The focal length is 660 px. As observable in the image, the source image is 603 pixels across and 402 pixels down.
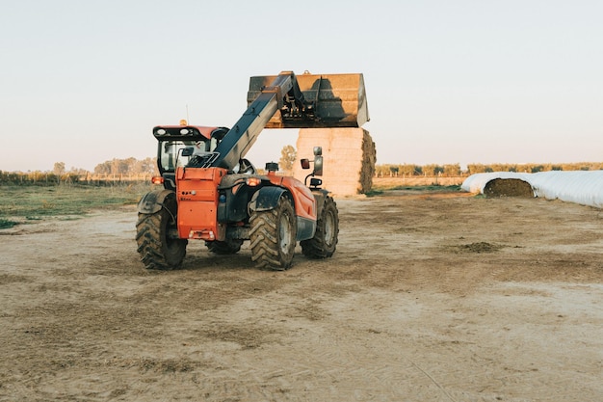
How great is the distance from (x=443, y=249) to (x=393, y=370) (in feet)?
28.8

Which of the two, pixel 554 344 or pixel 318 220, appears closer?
pixel 554 344

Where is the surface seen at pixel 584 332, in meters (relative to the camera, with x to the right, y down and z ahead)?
(2.89, 1.34, 6.79)

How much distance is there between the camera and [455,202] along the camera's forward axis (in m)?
30.7

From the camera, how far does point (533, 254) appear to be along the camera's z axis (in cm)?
1302

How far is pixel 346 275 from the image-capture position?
34.8ft

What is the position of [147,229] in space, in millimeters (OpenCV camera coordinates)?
(-2478, 466, 10719)

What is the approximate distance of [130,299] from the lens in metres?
8.73

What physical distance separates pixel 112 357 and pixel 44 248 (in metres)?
9.15

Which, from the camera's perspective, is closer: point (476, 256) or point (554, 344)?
point (554, 344)

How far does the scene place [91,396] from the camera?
4.93m

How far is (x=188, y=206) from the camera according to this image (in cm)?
1048

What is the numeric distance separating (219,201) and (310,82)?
507 cm

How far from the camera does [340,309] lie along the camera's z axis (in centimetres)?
798

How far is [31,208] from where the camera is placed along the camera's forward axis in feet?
89.9

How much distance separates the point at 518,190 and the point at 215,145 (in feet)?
95.0

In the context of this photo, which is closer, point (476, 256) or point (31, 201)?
point (476, 256)

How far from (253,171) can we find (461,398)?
8.15 metres

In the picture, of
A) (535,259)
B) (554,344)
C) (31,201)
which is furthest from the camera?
(31,201)

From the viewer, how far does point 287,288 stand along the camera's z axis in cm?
942

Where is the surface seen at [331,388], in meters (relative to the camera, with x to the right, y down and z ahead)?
(0.23, 1.43, 5.09)

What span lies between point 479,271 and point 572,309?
2.99 meters

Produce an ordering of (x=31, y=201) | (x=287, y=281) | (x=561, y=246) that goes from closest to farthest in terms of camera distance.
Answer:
(x=287, y=281)
(x=561, y=246)
(x=31, y=201)
